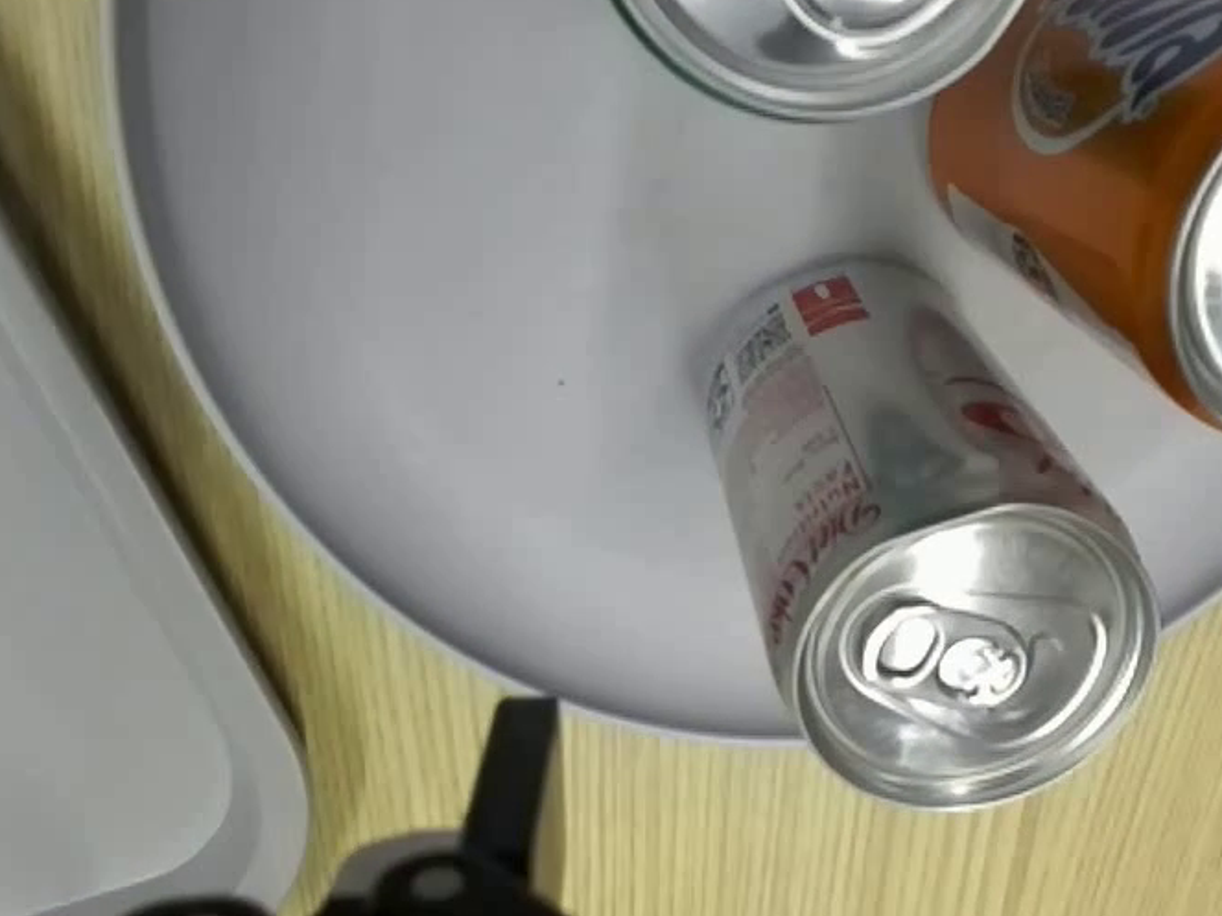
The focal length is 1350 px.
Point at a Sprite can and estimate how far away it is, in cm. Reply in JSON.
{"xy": [846, 15], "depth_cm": 15.2}
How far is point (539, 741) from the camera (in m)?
0.143
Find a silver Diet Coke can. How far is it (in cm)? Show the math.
Pixel: (800, 430)
Edge pixels: (765, 650), (1043, 426)
Size in pixels = √((1043 - 765)² + (650 - 426)²) = 357 px
Physical size ≈ 5.5 cm
Distance = focal length · physical size / size in pixels = 1350 · 5.5 / 357 = 20.8 cm
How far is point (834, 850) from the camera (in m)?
0.350
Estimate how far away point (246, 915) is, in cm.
10.7
